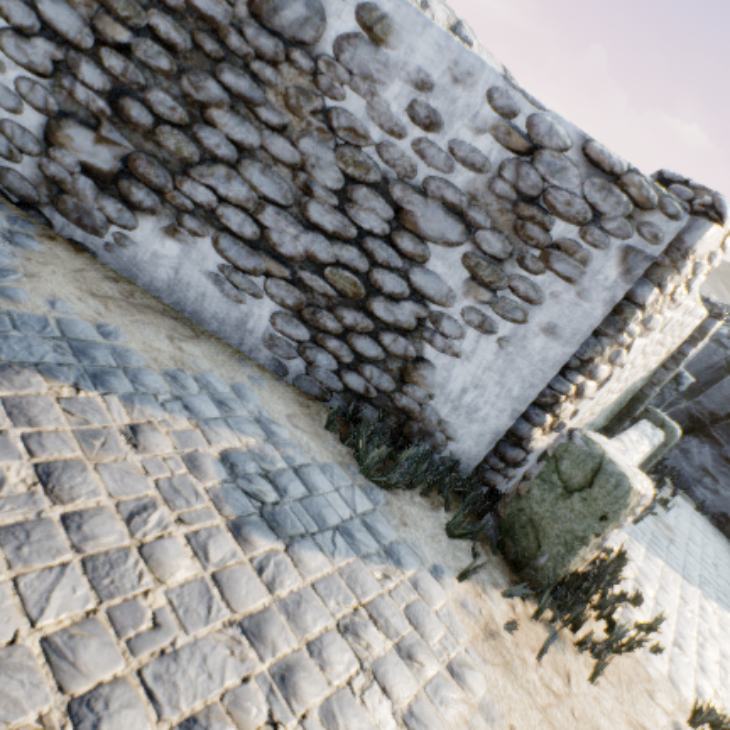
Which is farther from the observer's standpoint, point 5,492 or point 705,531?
point 705,531

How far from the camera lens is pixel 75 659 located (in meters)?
2.07

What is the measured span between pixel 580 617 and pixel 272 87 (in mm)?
4476

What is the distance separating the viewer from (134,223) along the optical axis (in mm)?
4339

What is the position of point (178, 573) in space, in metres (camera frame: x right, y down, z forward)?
(-0.83, 0.94, 2.58)

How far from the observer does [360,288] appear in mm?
4343

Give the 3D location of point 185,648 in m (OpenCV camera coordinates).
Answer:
(-0.72, 1.14, 2.32)

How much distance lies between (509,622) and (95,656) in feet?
8.16

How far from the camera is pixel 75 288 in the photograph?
3.95m

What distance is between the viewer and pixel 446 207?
406cm

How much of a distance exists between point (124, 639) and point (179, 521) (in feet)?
2.20

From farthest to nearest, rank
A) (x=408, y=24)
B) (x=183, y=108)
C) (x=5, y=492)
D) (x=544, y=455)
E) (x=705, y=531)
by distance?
(x=705, y=531) → (x=544, y=455) → (x=183, y=108) → (x=408, y=24) → (x=5, y=492)

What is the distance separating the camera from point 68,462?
273 centimetres

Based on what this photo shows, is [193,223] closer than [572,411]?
Yes

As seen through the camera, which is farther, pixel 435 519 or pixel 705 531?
pixel 705 531

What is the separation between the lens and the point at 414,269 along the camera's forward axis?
425cm

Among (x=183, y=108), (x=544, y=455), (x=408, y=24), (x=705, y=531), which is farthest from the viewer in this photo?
(x=705, y=531)

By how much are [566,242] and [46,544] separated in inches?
146

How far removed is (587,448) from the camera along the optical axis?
4.13 metres

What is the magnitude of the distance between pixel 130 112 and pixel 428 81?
7.24ft

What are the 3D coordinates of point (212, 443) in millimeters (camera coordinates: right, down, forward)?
(-925, 472, 3453)

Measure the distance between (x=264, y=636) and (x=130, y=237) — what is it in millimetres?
3194

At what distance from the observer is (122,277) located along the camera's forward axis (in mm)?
4455
